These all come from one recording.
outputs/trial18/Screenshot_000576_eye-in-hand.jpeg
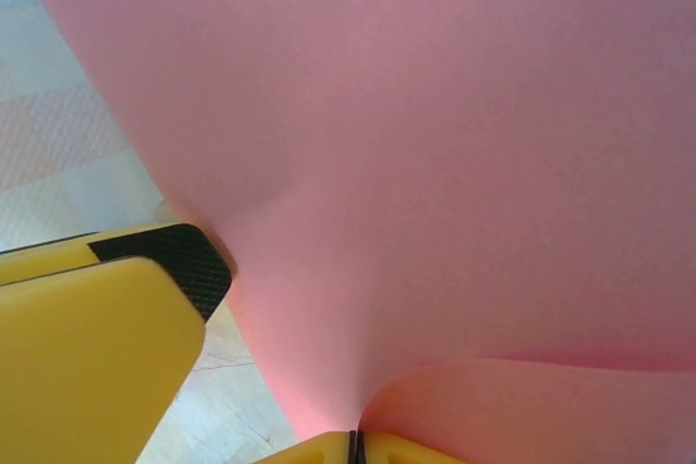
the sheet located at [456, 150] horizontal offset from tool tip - 1 cm to the right
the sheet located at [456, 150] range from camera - 6 cm
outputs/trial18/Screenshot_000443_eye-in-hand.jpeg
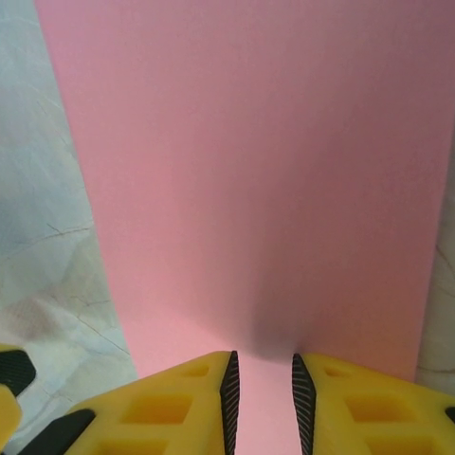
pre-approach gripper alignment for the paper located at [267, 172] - 0 cm to the left and 5 cm up
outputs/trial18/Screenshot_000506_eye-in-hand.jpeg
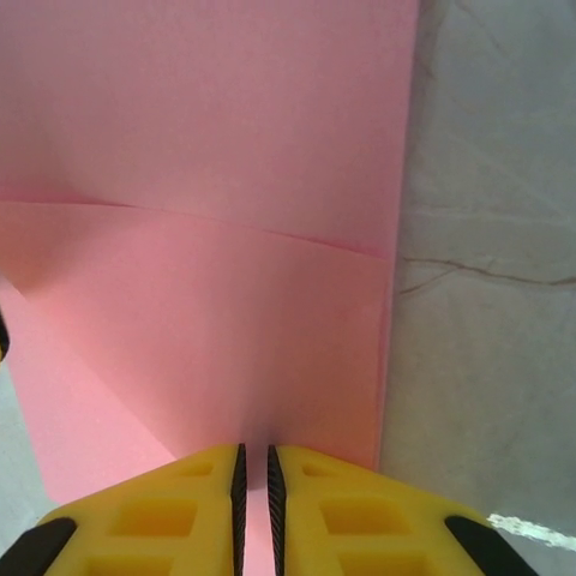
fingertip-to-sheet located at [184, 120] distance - 7 cm
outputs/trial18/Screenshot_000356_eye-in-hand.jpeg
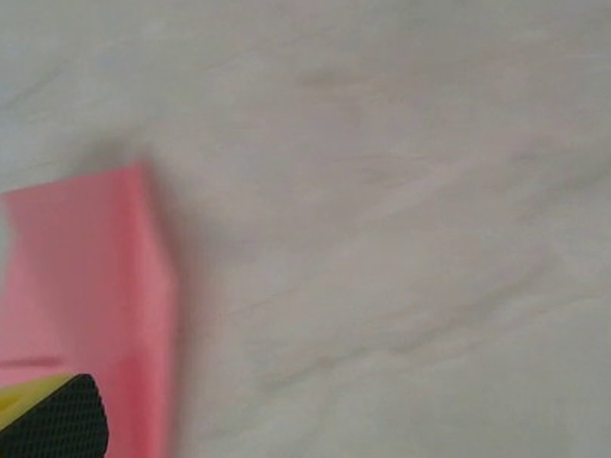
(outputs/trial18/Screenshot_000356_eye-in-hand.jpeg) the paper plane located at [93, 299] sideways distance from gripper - 15 cm to the left
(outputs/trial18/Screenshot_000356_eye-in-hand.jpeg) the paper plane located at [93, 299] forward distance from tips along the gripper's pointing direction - 18 cm
